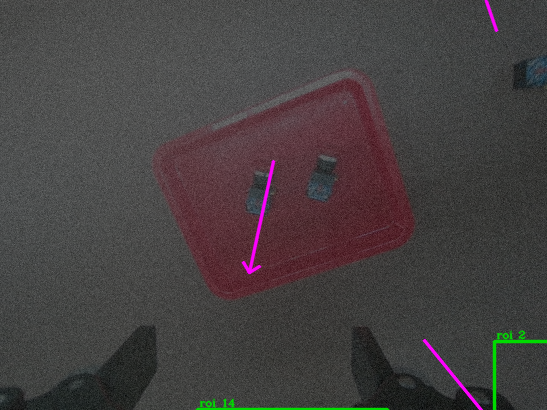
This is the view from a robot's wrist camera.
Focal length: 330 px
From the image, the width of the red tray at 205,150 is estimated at 32.8 cm.
